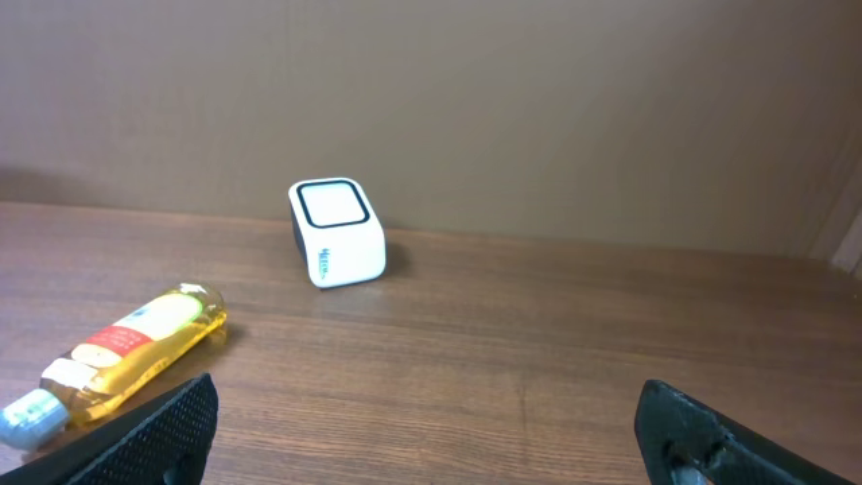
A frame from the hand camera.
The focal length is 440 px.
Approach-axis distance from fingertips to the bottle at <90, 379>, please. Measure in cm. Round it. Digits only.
16
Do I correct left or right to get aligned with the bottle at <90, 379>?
left
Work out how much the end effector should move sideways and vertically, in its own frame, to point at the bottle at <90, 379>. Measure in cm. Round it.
left 23 / down 14
